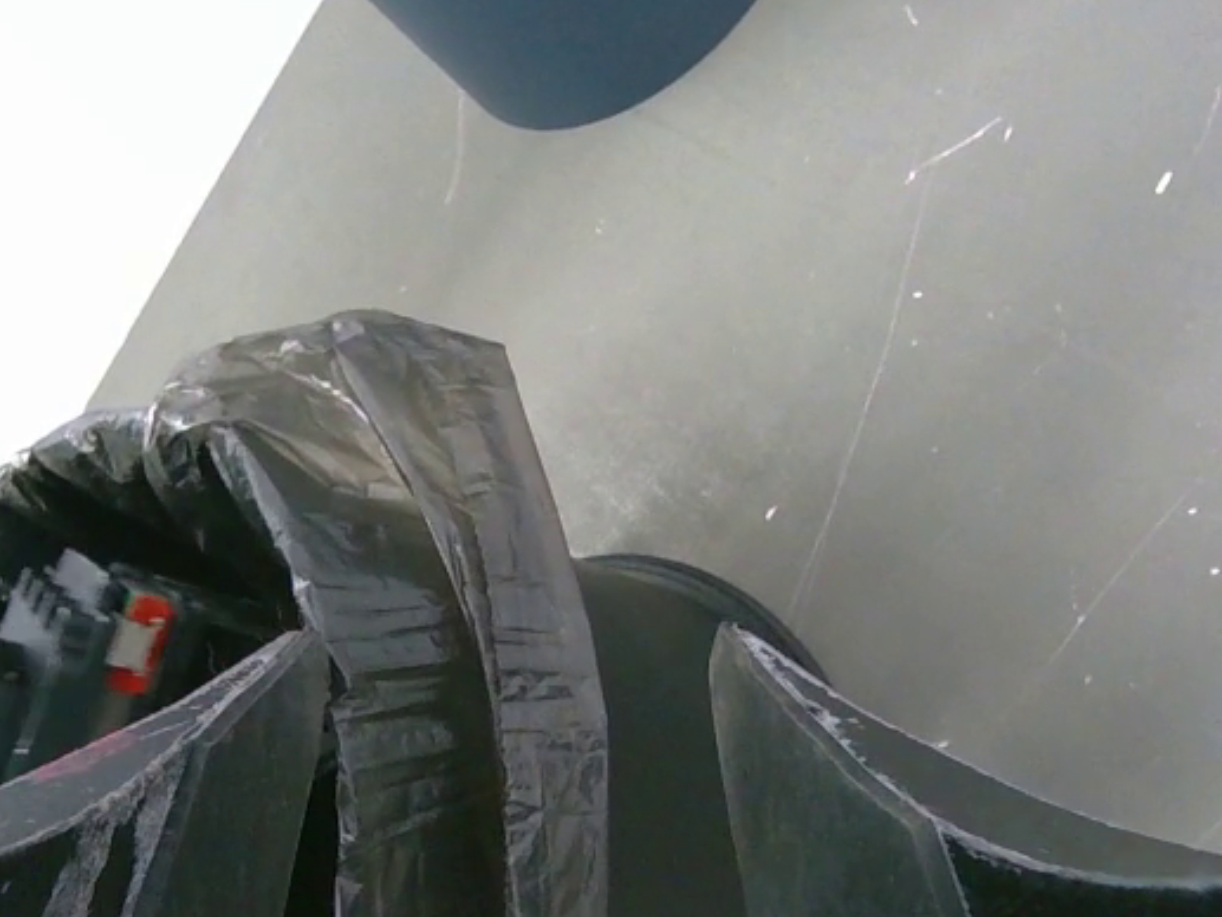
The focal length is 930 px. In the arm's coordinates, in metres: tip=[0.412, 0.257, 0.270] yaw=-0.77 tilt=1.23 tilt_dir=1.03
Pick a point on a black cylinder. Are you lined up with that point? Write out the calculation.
Black cylinder: at (559, 36)
Spot straight below the gripper: (881, 737)
Offset right in the picture ≈ -0.100 m
Offset up in the picture ≈ 0.327 m
Picture right, in the arm's axes = (cos(yaw), sin(yaw)) = (cos(-0.77), sin(-0.77)) = (0.718, -0.696)
Picture up, in the arm's axes = (-sin(yaw), cos(yaw)) = (0.696, 0.718)
Move = offset right * picture right + offset up * picture up = -0.100 * (0.718, -0.696) + 0.327 * (0.696, 0.718) = (0.156, 0.304) m
Target = tip + move = (0.412, 0.257) + (0.156, 0.304) = (0.568, 0.561) m
Distance to move = sqrt(0.156^2 + 0.304^2) = 0.342 m
Lined up (within 0.02 m)? 0.342 >= 0.02, so no
